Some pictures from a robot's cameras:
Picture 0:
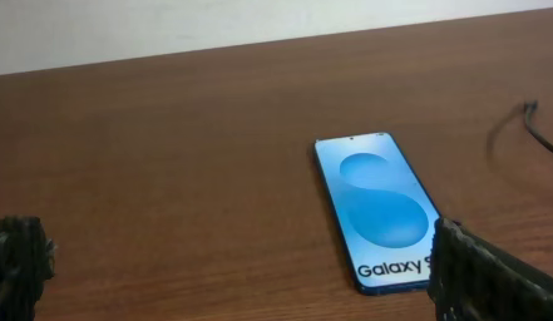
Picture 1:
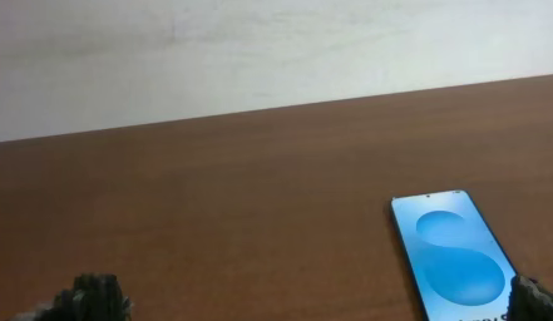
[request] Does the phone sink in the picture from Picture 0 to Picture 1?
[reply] yes
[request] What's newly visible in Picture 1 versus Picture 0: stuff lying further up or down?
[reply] up
